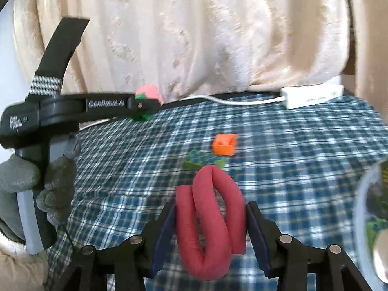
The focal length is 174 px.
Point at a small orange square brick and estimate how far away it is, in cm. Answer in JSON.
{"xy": [224, 144], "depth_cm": 26.9}
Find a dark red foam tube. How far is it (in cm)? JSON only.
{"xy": [208, 221], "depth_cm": 10.0}
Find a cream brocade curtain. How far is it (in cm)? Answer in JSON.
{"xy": [211, 24], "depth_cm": 27.8}
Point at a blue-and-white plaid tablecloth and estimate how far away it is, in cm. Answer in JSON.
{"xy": [310, 165], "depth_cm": 22.5}
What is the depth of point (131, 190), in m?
0.262
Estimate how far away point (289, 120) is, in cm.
32.0
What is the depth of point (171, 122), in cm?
41.2
